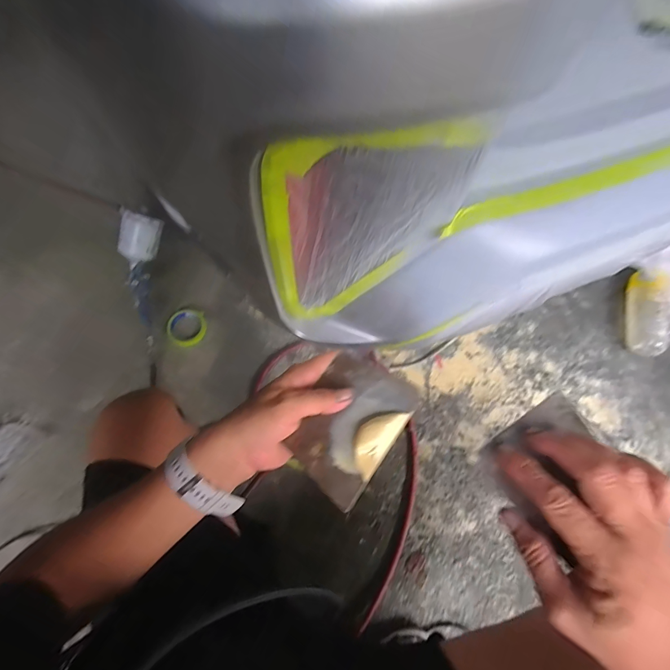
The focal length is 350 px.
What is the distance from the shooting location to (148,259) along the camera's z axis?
91.0 cm

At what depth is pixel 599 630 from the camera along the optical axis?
212mm

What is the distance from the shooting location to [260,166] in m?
0.19

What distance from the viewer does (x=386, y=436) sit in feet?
1.02

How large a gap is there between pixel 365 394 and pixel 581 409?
2.602 feet

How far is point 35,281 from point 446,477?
126.5 cm

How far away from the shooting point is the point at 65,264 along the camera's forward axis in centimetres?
111.7

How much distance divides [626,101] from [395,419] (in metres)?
0.31

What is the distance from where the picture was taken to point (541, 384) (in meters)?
0.88

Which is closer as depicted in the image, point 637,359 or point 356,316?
point 356,316

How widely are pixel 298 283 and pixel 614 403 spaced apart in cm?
93.7

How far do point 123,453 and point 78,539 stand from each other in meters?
0.23

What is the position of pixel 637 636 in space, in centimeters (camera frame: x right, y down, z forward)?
(17.5, 17.5, 20.4)

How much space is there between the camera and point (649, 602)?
0.21 metres

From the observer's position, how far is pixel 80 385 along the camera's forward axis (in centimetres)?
82.5

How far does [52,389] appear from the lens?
83.0 centimetres

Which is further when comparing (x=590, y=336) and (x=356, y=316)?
(x=590, y=336)

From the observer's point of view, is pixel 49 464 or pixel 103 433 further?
pixel 49 464

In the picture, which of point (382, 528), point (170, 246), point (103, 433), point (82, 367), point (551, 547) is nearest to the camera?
point (551, 547)

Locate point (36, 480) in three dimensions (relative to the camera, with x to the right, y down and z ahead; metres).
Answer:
(-0.644, 0.313, 0.759)

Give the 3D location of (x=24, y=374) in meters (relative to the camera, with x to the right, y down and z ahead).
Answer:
(-0.765, 0.097, 0.867)

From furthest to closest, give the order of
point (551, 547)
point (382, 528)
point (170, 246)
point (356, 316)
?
point (170, 246) → point (382, 528) → point (356, 316) → point (551, 547)

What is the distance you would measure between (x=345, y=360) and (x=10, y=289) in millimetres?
1168
